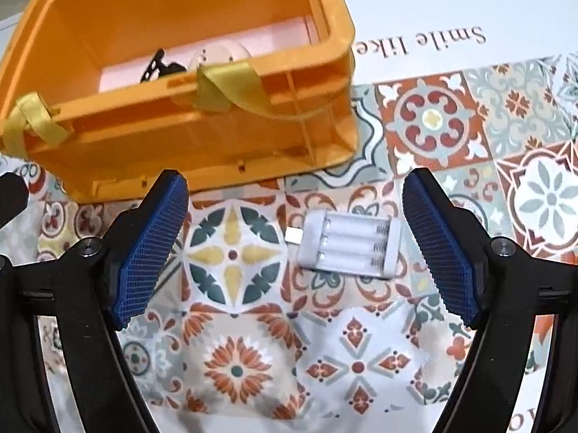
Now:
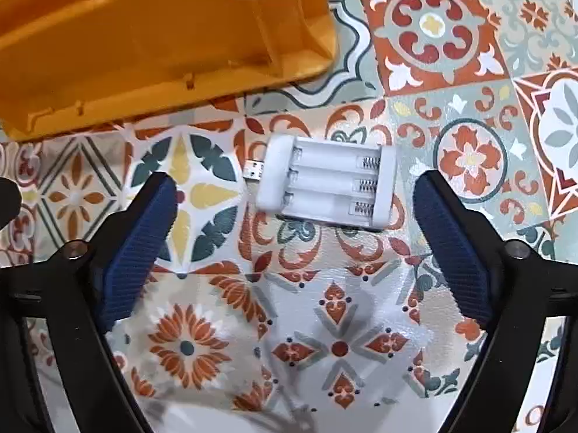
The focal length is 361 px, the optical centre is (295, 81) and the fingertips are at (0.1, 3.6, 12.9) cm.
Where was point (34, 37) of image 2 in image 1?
[126, 133]
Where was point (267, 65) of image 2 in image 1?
[304, 156]
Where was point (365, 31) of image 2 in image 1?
[379, 126]
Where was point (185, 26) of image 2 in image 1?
[247, 131]
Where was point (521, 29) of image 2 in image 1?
[505, 118]
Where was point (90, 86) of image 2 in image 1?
[154, 165]
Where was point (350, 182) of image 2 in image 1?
[366, 244]
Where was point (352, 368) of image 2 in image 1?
[367, 382]
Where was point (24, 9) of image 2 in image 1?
[119, 115]
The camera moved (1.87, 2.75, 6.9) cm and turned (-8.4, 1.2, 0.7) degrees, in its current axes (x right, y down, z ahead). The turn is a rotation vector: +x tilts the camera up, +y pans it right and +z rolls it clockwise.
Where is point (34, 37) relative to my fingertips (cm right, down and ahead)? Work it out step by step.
In image 1: (126, 133)
Lens distortion: too large to triangulate
Estimated depth: about 15.0 cm
Right of the camera: about -13.5 cm
Down from the camera: about -2.3 cm
Offset = (right, down, depth) - fingertips = (-13.5, -2.3, 15.0) - (0.1, 3.6, 12.9) = (-13.6, -5.9, 2.1) cm
Between the fingers? no
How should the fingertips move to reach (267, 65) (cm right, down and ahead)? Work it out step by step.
In image 1: (304, 156)
Lens distortion: small
Without the rotation = (304, 156) rotated by (8.4, -1.2, -0.7) degrees = (297, 102)
Parallax in y = 102 - 65 = 37 px
Pixels from centre = 102 - 81 = 21 px
Depth = (focal length * move down - pixels from centre * move ahead) / parallax = (361 * 2.75 - 21 * 6.9) / 37 = (992.75 - 144.9) / 37 = 847.85 / 37 = 22.9 cm
Right of the camera = (x - centre x) * depth / focal length = (267 - 295) * 22.9 / 361 = -1.8 cm
Down from the camera = (y - centre y) * depth / focal length = (65 - 81) * 22.9 / 361 = -1.0 cm
Offset = (right, down, depth) - fingertips = (-1.8, -1.0, 22.9) - (0.1, 3.6, 12.9) = (-1.9, -4.6, 10.0) cm
Between the fingers? no
